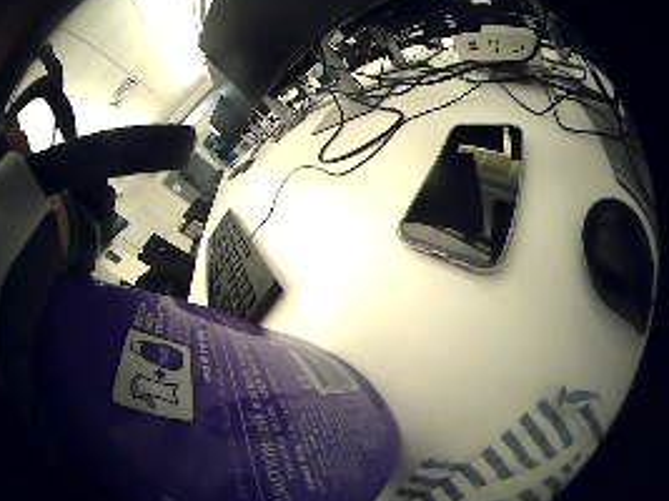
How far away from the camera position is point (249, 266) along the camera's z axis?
216mm

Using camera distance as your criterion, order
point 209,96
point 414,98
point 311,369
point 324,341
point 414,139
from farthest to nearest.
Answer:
point 209,96 > point 414,98 > point 414,139 > point 324,341 > point 311,369

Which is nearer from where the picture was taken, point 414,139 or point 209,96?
point 414,139

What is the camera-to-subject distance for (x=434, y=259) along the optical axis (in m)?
0.109

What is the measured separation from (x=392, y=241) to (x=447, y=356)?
8.2 centimetres

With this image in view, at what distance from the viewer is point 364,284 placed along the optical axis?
0.131 m

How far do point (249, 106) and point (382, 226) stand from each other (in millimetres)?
628

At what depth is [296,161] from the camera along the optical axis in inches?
12.39

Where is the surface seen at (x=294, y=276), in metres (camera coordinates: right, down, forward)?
(-0.038, 0.025, 0.179)

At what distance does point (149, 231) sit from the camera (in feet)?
6.958

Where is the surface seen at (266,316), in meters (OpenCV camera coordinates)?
(-0.066, 0.066, 0.173)

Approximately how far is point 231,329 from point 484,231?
129 mm

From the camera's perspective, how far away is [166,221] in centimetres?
227.5

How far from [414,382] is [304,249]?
148 millimetres

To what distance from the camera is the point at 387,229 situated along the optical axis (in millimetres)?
142

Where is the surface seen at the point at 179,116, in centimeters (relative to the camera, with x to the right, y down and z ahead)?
(-221.5, -202.3, 180.5)

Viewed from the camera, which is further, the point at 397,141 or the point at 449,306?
the point at 397,141

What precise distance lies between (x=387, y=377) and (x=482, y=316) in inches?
2.31

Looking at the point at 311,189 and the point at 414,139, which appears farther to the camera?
the point at 311,189

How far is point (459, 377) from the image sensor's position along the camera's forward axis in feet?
0.225

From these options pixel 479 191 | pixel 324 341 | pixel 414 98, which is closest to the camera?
pixel 479 191

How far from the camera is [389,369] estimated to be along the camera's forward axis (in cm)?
9.2

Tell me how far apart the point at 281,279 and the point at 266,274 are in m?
0.017
